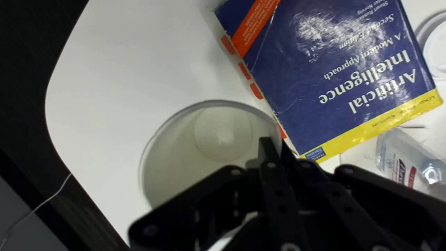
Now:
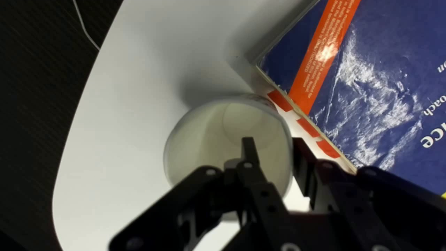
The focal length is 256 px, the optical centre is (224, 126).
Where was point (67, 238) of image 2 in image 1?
[52, 124]
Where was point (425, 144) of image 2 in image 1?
[321, 100]
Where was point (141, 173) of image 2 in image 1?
[118, 84]
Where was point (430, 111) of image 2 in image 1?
[328, 76]
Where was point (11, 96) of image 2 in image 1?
[19, 13]
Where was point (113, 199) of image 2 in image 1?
[92, 100]
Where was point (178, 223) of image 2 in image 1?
on the gripper
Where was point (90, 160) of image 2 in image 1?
[80, 64]
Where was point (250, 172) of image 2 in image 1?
on the gripper
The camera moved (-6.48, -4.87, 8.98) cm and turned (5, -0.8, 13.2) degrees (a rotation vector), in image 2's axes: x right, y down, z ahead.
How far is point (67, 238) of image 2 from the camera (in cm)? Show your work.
Same point in image 1: (52, 124)
Lens distortion: small
Corrected for the turn = (52, 124) rotated by (-5, 0.8, -13.2) degrees = (62, 185)
Disparity in y = 185 - 238 = -53 px
Pixels from centre = 185 - 126 = 59 px
Depth = (focal length * move down - pixels from centre * move ahead) / disparity = (256 * (-4.87) - 59 * 8.98) / (-53) = (-1246.72 - 529.82) / (-53) = -1776.54 / (-53) = 33.5 cm
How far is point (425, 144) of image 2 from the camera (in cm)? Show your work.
Same point in image 1: (321, 100)
Lens distortion: small
Corrected for the turn = (321, 100) rotated by (-5, 0.8, -13.2) degrees = (318, 100)
Disparity in x = 318 - 425 = -107 px
Pixels from centre = 318 - 224 = 94 px
Depth = (focal length * move right - pixels from centre * move ahead) / disparity = (256 * (-6.48) - 94 * 8.98) / (-107) = (-1658.88 - 844.12) / (-107) = -2503 / (-107) = 23.4 cm
